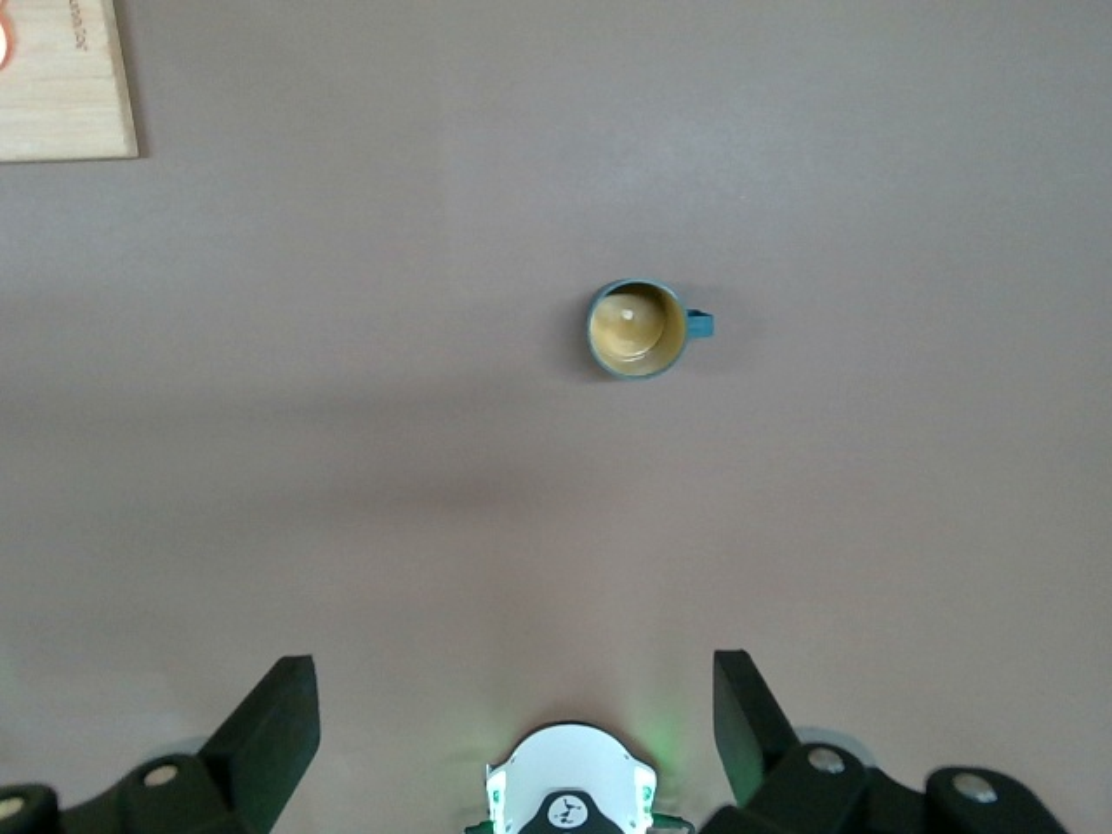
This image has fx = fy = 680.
(1) Would the cup make it through a 0.054 m-wide passage? Reply YES or NO.
Solution: NO.
